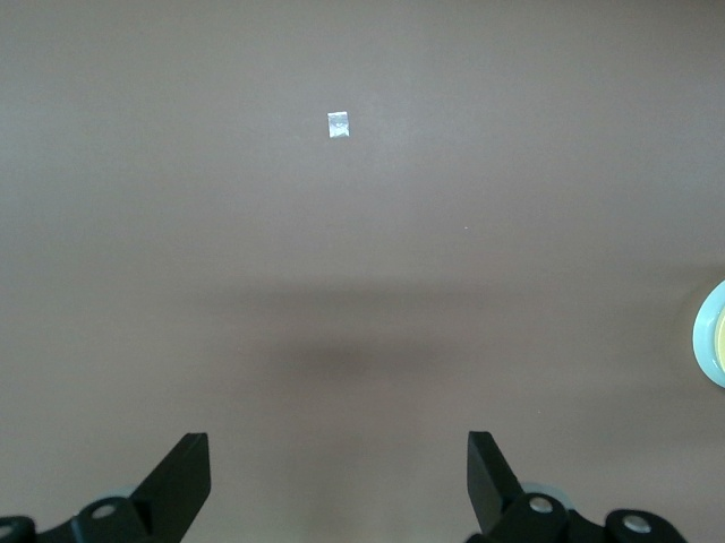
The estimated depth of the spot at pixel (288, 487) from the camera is 24.9 inches.
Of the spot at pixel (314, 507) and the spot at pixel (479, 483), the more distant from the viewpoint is the spot at pixel (314, 507).
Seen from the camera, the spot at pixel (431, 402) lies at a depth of 24.0 inches.
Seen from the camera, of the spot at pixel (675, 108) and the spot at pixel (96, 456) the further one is the spot at pixel (96, 456).
